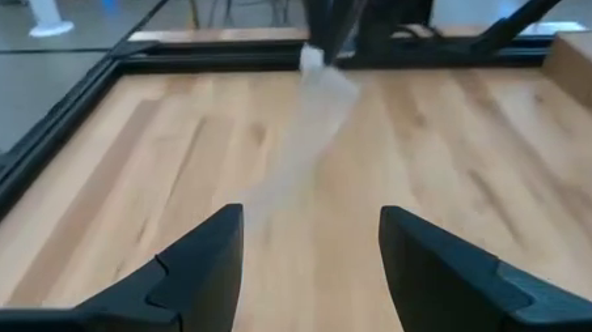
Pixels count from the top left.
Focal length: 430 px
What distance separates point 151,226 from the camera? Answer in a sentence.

I'd say 35.0 cm.

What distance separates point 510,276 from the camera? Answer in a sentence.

I'd say 7.1 cm.

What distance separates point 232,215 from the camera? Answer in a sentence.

I'd say 9.6 cm.

